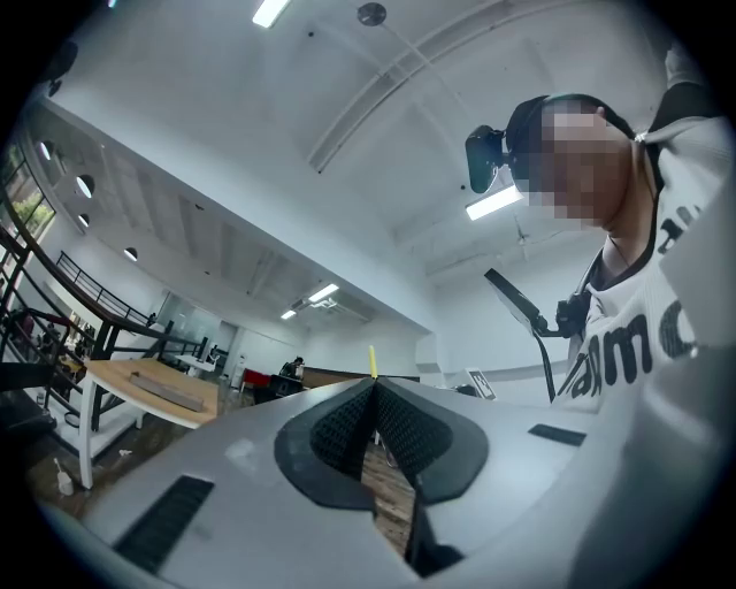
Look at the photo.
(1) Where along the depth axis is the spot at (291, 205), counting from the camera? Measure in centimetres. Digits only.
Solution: 161.0
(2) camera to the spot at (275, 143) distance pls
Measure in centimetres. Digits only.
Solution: 160.1
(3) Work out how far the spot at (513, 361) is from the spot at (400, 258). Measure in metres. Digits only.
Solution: 2.237
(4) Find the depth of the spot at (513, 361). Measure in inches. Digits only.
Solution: 73.2
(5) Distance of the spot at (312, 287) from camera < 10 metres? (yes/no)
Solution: yes
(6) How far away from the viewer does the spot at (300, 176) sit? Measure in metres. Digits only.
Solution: 1.770
